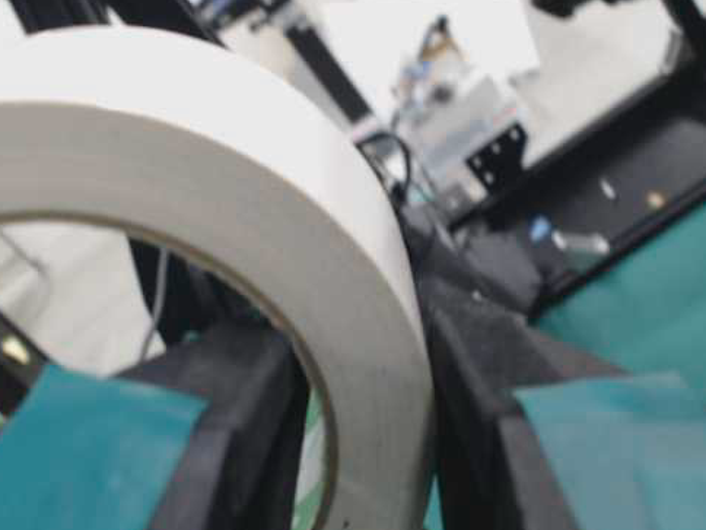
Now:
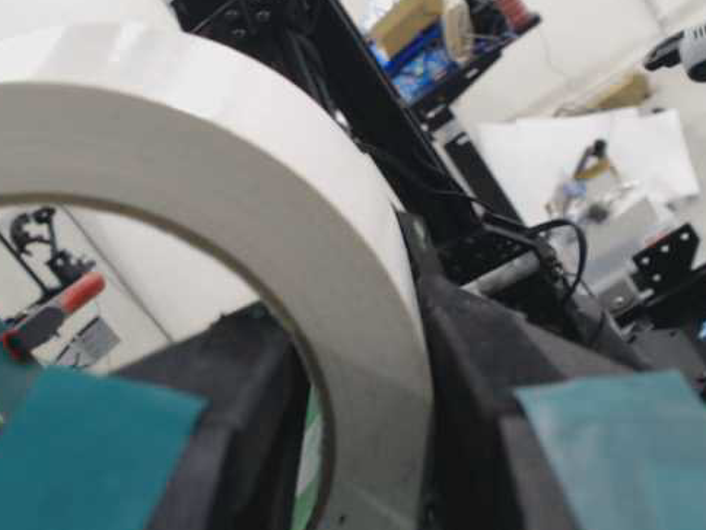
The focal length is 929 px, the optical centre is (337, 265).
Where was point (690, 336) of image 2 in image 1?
[522, 240]
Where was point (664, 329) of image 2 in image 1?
[498, 232]
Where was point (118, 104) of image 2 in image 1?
moved
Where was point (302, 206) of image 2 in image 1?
moved
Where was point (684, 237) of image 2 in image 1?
[514, 135]
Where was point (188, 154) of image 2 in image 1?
moved
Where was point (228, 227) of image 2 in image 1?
moved
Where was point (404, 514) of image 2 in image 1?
moved
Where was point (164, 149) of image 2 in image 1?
moved
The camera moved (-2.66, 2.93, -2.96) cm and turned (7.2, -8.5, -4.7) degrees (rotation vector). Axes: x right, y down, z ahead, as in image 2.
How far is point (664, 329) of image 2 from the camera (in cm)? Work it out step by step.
In image 1: (498, 232)
Lens distortion: small
With the camera's turn undone = (498, 232) rotated by (-7.2, 8.5, 4.7) degrees = (643, 370)
Parallax in y = 370 - 329 = 41 px
Pixels from centre = 370 - 265 = 105 px
Depth = (focal length × move down - pixels from centre × move ahead) / parallax = (929 × 2.93 - 105 × (-2.96)) / 41 = (2721.97 - (-310.8)) / 41 = 3032.77 / 41 = 74.0 cm
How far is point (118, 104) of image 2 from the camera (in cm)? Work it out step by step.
In image 1: it moved, so can't triangulate
Estimated depth ≈ 10.8 cm
